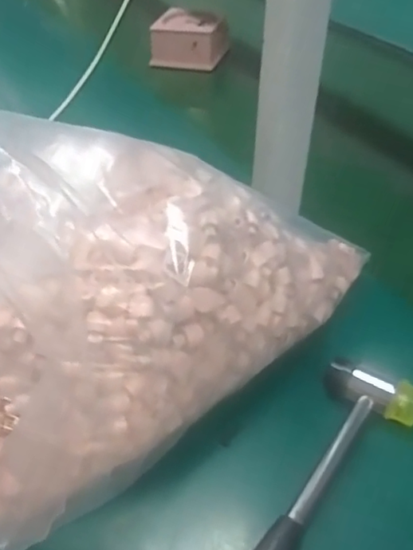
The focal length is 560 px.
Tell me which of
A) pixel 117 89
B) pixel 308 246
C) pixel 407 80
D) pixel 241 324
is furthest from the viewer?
pixel 117 89

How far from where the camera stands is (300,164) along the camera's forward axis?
1.888 feet

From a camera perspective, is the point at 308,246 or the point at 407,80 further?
the point at 407,80

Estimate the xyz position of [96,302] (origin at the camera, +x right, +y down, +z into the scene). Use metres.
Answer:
(-0.069, 0.017, 0.344)

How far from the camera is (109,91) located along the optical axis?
4.899 feet

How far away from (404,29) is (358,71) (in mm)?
90

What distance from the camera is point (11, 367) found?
1.131 feet

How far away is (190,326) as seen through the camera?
355 mm

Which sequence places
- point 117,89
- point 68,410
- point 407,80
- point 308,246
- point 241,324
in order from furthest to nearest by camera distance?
point 117,89 > point 407,80 > point 308,246 > point 241,324 > point 68,410

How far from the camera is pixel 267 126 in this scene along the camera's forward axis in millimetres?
554

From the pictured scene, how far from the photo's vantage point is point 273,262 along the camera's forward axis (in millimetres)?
426

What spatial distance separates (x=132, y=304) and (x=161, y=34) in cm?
73.6

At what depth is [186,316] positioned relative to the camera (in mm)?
350

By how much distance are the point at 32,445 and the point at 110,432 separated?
5.1 cm

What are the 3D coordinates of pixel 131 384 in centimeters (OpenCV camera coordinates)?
(-4.8, 7.0, 34.7)

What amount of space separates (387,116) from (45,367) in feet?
2.439

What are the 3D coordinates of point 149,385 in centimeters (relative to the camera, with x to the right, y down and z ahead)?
(-3.6, 7.1, 34.9)

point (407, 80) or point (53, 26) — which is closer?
point (407, 80)

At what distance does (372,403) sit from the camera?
16.06 inches

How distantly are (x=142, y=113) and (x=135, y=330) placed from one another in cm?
128.9

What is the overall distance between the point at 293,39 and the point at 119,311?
295 mm

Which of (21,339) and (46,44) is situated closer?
(21,339)

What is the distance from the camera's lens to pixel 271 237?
17.22 inches
